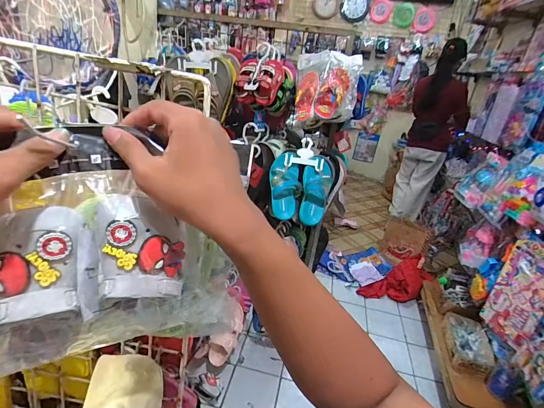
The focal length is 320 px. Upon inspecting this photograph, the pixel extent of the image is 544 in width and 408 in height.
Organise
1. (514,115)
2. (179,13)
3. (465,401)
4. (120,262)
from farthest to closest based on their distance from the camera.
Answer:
1. (514,115)
2. (465,401)
3. (179,13)
4. (120,262)

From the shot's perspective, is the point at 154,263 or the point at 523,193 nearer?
the point at 154,263

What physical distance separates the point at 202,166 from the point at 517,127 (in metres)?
1.826

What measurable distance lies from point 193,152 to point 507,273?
1.502 meters

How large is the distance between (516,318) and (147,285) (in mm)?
1518

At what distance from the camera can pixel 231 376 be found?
50.01 inches

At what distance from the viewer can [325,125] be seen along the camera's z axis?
3.354ft

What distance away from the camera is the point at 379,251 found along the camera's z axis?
2.247 meters

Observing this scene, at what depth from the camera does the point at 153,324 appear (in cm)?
33.1

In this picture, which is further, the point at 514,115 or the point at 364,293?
the point at 364,293

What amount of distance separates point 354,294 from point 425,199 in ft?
3.834

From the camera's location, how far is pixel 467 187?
1.803 meters

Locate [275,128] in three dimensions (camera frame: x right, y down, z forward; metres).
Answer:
(0.013, -0.260, 1.107)

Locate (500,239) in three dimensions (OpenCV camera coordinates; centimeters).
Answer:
(104.1, 16.0, 147.0)

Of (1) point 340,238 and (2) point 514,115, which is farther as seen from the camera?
(1) point 340,238

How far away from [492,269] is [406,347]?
54.8cm

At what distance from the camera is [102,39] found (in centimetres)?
69.5

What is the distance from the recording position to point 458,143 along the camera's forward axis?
2.483 m

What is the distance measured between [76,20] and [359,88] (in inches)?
27.90

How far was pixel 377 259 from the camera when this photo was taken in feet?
7.030

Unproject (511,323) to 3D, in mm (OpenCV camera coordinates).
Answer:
(961, 481, 1294)

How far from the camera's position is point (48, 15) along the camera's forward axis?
0.689m

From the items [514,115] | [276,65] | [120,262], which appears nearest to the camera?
[120,262]
